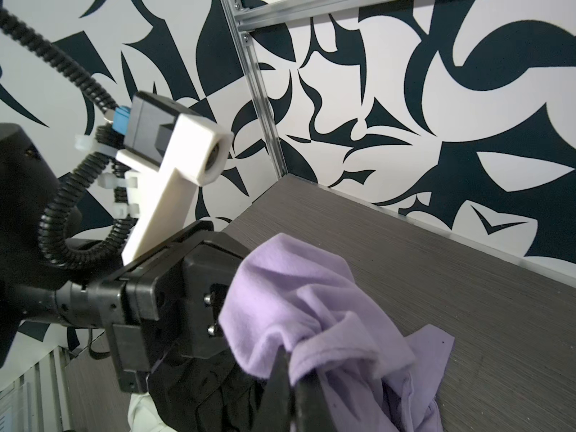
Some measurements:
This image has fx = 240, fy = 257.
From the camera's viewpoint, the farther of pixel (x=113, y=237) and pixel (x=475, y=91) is pixel (x=475, y=91).
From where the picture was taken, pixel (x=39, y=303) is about 0.151 meters away.
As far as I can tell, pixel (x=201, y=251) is 0.148 meters from the camera.
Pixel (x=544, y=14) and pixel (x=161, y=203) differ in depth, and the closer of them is pixel (x=161, y=203).
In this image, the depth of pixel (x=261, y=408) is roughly 0.063 meters.
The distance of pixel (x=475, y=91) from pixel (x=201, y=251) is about 0.446 meters.
